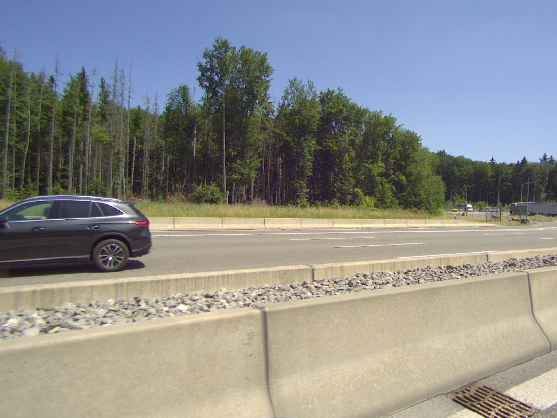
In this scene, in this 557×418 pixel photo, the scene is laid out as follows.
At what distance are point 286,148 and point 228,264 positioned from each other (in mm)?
62105

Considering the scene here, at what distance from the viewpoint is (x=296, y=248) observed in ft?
41.5

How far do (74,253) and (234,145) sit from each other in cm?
5945

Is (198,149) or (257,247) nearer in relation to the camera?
(257,247)

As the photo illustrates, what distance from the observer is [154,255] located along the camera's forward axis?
8.29m

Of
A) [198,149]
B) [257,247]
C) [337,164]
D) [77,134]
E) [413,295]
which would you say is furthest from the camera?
[337,164]

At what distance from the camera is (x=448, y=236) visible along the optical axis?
2068cm

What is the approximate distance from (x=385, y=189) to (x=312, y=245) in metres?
64.0

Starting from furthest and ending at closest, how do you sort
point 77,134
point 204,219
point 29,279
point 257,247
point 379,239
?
1. point 77,134
2. point 379,239
3. point 257,247
4. point 204,219
5. point 29,279

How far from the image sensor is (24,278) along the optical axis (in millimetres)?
6745

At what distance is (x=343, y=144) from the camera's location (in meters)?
70.3

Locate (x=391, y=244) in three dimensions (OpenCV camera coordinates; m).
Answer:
(4.93, 1.48, 14.84)

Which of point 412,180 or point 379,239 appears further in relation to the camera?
point 412,180

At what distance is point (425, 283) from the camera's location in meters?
3.22

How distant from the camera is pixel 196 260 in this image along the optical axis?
28.6 ft

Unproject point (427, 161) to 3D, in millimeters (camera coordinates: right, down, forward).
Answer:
(32636, -10050, 74756)

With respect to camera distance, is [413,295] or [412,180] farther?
[412,180]

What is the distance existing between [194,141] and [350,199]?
34.4 metres

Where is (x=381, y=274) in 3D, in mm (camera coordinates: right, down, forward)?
(1262, 769, 4194)

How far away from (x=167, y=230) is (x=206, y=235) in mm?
1043

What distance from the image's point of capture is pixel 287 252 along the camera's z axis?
1149cm

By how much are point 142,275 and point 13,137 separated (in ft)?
174

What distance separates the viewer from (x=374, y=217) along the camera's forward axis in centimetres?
3392
